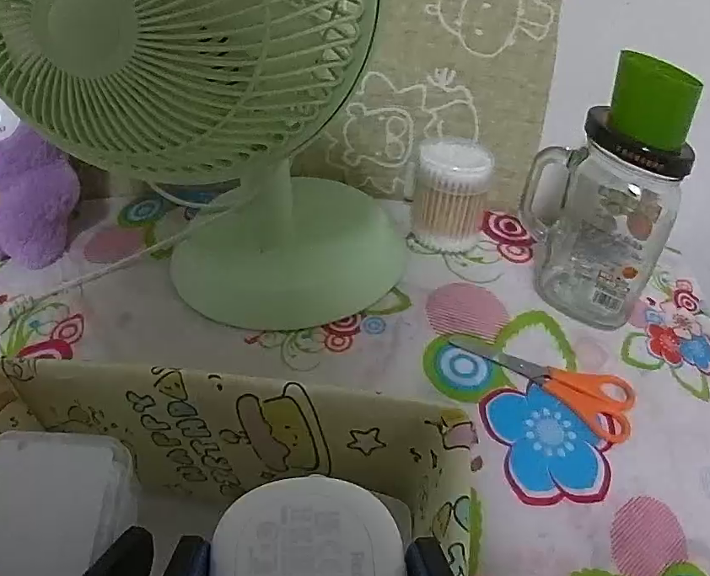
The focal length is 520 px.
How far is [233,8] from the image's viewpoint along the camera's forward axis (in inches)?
6.57

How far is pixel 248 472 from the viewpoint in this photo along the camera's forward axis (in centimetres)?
19.7

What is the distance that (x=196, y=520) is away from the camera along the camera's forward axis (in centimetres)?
21.6

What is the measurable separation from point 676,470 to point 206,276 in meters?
0.333

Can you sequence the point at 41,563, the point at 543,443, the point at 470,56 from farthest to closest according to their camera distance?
the point at 470,56 > the point at 543,443 > the point at 41,563

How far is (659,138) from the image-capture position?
0.843 feet

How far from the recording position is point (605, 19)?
1.108 feet

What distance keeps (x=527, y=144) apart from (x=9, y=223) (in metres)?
0.431

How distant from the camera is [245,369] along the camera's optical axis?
30.5 centimetres

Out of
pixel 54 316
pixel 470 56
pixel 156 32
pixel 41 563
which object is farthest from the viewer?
pixel 470 56

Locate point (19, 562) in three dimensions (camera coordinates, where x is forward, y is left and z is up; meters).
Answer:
(0.117, 0.102, -0.077)

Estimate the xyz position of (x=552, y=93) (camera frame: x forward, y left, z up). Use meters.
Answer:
(0.386, -0.160, 0.168)

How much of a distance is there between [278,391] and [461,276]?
0.764ft

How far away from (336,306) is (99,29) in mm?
224

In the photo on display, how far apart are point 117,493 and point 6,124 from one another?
0.343 meters

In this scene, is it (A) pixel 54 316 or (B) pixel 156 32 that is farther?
(A) pixel 54 316

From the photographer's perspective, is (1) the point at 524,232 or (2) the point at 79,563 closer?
(2) the point at 79,563

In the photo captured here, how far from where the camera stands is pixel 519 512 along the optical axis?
0.237 meters

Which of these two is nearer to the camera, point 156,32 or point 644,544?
point 156,32

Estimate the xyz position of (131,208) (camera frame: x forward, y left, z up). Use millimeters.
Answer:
(454, 204, 83)

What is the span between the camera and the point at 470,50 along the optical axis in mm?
374

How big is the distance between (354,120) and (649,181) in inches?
9.45

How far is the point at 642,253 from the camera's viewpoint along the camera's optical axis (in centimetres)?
29.3
